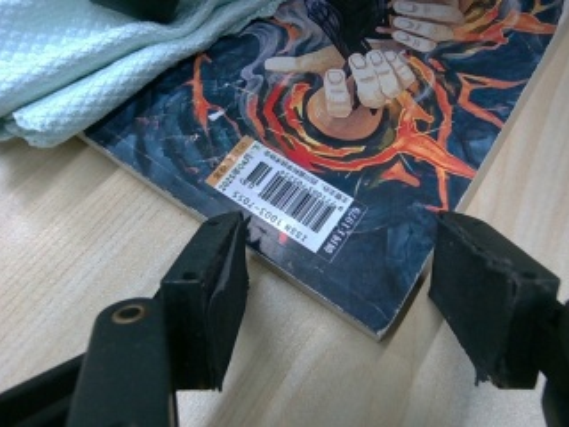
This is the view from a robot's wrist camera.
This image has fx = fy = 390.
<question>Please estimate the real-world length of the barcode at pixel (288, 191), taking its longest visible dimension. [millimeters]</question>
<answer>Around 39 mm</answer>
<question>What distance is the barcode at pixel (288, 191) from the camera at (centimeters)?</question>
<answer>Around 11.1 cm</answer>
